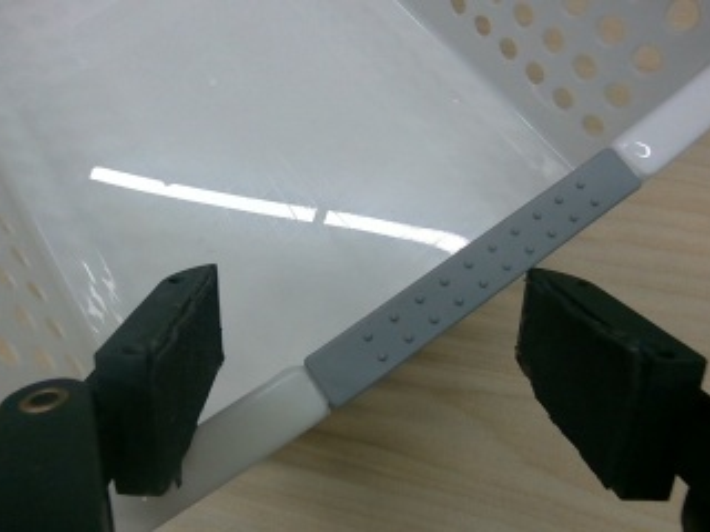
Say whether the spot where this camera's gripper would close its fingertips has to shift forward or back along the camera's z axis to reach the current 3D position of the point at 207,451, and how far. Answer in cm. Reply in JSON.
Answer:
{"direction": "back", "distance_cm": 3.5}

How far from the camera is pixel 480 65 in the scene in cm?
21.1

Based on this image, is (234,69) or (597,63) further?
(234,69)

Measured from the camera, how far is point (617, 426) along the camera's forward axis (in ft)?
0.23

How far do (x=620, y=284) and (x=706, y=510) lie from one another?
131 millimetres

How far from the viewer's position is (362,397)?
16.4 centimetres

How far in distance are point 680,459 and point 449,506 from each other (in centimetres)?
9.8

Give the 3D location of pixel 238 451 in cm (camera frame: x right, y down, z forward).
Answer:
(-2.1, 3.3, 8.4)

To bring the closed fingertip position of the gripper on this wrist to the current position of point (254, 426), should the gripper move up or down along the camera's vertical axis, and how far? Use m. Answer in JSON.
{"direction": "down", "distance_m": 0.023}

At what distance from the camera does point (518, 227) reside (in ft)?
0.32

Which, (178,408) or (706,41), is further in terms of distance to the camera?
(706,41)

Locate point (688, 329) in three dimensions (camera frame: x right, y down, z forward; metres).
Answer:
(0.116, 0.022, 0.174)

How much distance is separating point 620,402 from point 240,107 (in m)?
0.18

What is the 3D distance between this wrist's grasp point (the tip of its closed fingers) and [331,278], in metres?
0.07

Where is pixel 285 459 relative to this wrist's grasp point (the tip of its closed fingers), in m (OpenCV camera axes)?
(-0.025, 0.057, 0.043)

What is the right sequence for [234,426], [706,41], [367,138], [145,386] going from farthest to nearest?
[367,138], [706,41], [234,426], [145,386]

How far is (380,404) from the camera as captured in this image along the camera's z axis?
16.3 cm

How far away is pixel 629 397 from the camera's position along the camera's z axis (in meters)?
0.07

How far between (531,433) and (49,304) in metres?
0.17

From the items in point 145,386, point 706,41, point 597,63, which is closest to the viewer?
point 145,386

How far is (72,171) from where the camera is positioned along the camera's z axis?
19.5 centimetres

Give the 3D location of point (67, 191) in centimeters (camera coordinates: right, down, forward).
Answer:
(-11.8, -3.1, 19.1)

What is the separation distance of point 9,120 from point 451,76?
0.20m

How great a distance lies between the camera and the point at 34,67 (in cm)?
21.4

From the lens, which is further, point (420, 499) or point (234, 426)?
point (420, 499)

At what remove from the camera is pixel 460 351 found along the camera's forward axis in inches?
6.72

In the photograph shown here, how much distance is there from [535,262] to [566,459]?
0.305 feet
